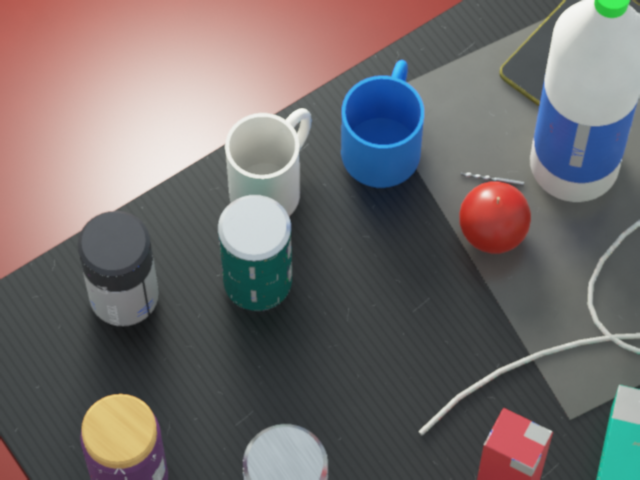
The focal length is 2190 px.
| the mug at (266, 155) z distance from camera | 2.14 meters. |
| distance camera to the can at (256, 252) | 1.98 meters. |
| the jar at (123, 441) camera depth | 1.89 meters. |
